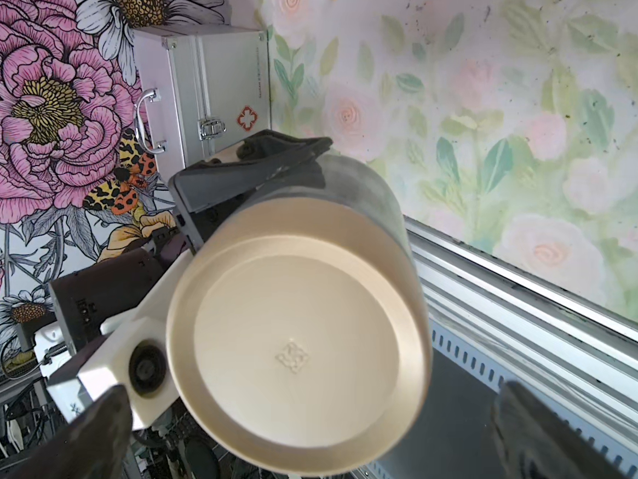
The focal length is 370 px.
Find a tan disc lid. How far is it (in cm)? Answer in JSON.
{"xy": [299, 351], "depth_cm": 10.6}
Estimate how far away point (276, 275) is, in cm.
10.2
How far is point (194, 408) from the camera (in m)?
0.115
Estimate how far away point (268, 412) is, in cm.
11.3
